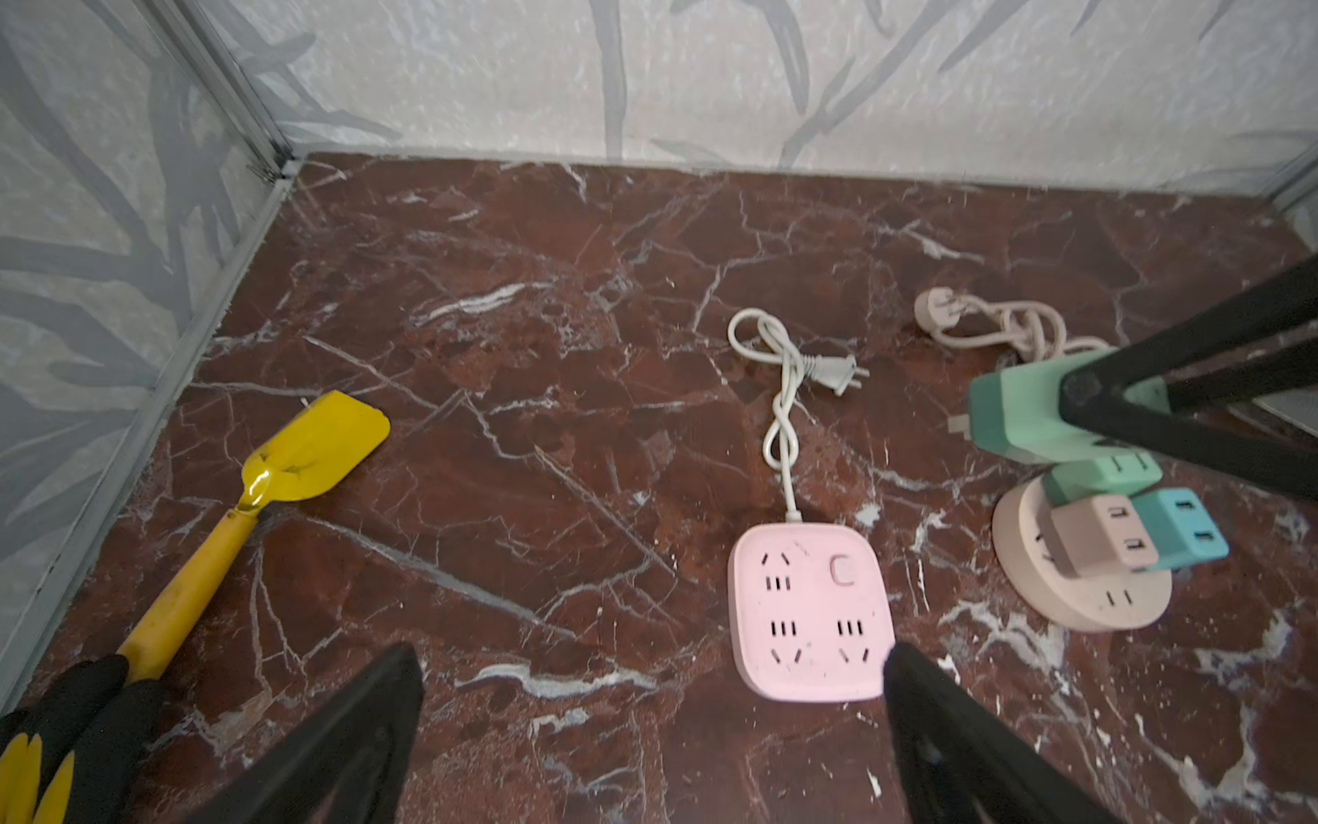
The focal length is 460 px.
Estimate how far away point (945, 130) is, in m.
0.523
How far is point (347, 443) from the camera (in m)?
0.345
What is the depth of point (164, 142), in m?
0.431
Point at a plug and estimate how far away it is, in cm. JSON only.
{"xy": [1187, 536], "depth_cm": 27.9}
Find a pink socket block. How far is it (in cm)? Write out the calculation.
Position in the image: (807, 596)
Endpoints: (730, 615), (889, 609)
Size in the image = sqrt((889 - 730)**2 + (615 - 609)**2) = 159 px
True size ~ 10.2 cm
Depth = focal length * true size / size in the image = 460 * 10.2 / 159 = 29.5 cm
